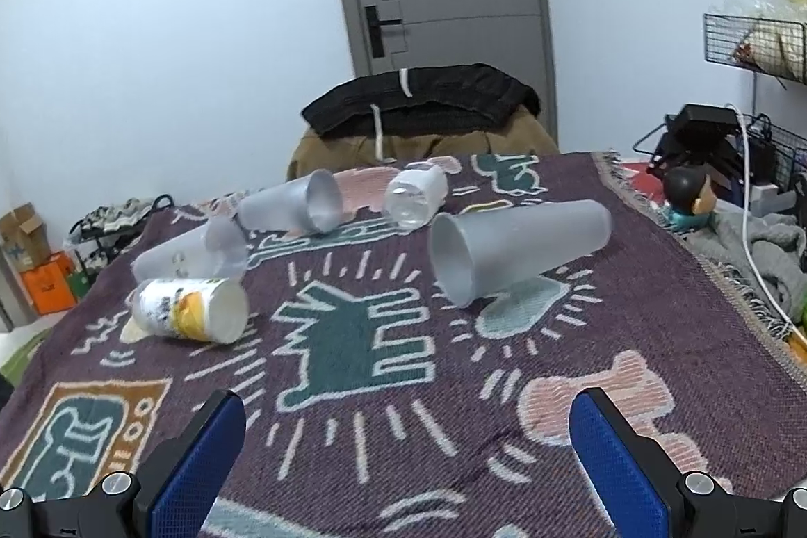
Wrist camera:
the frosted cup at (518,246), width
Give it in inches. ~2.8 inches
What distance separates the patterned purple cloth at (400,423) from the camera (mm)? ~292 millimeters
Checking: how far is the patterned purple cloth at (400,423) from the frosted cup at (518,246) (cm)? ~18.2 centimeters
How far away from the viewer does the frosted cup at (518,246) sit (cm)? ~36.7 centimeters
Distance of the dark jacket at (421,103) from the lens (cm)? ~82.8 centimeters
